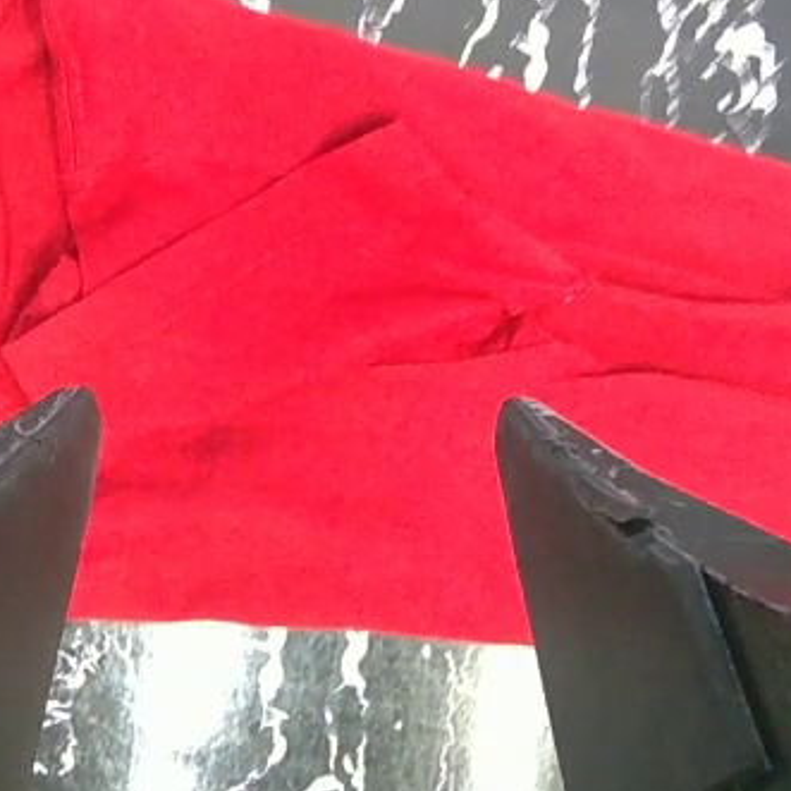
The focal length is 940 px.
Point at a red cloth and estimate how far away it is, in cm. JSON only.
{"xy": [302, 244], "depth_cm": 36.2}
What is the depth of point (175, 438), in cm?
34.3
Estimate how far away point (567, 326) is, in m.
0.394
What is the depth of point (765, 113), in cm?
45.6
